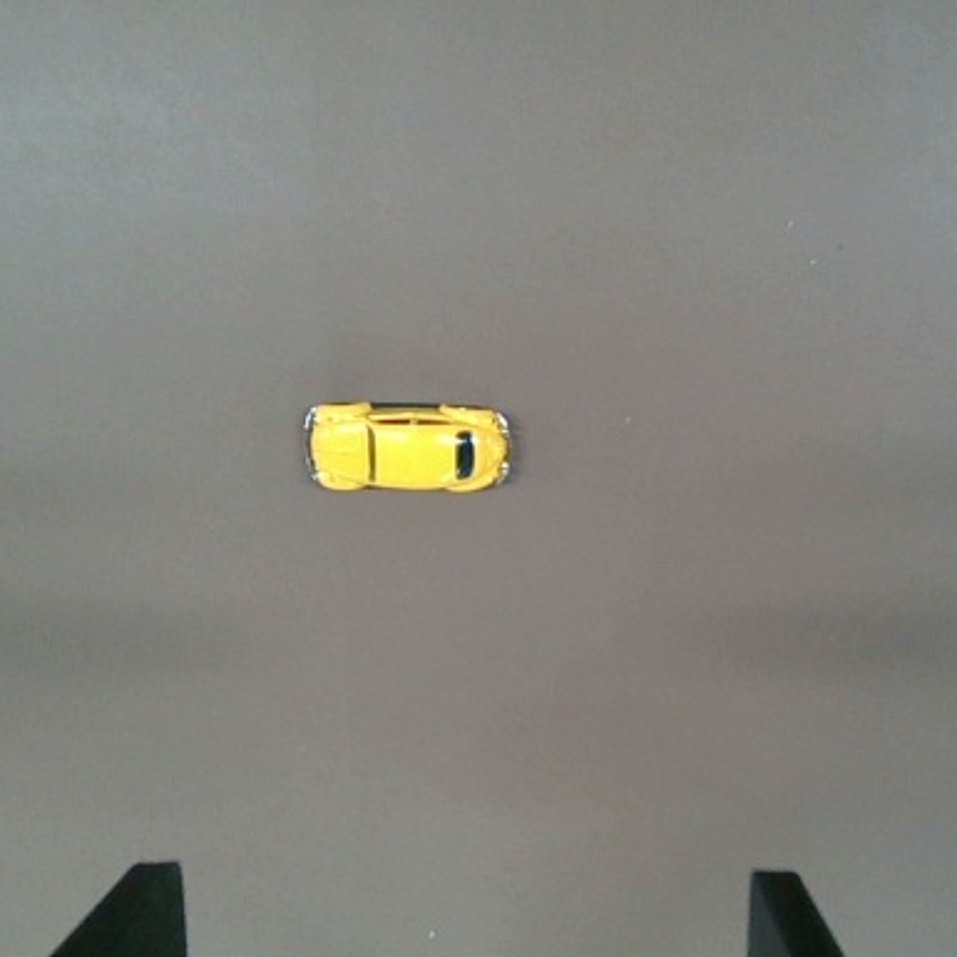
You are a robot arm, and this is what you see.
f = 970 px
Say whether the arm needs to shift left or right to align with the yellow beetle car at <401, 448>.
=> left
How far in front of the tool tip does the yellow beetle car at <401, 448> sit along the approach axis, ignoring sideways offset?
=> about 0.349 m
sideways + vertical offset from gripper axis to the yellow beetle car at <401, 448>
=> 0.057 m left; 0.068 m up
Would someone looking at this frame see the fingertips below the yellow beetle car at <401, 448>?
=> yes
